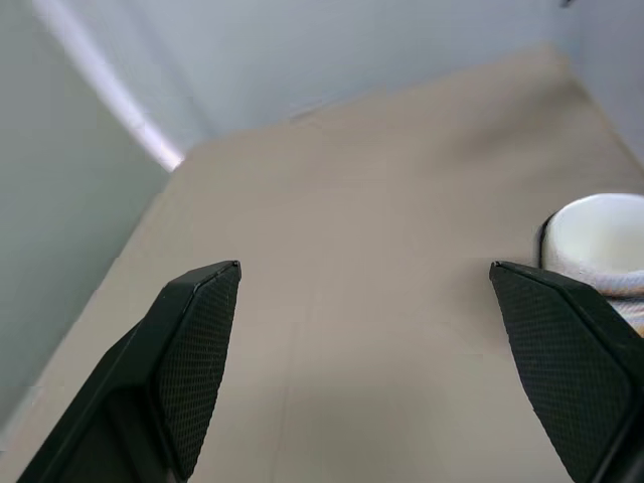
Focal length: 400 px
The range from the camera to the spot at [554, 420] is 3in.
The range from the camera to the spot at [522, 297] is 3in.
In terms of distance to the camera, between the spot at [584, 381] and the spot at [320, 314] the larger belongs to the spot at [320, 314].
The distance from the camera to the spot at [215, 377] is 3in.
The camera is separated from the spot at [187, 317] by 3in.
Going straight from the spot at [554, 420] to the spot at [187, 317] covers 3in.
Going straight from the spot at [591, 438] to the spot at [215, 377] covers 3in.
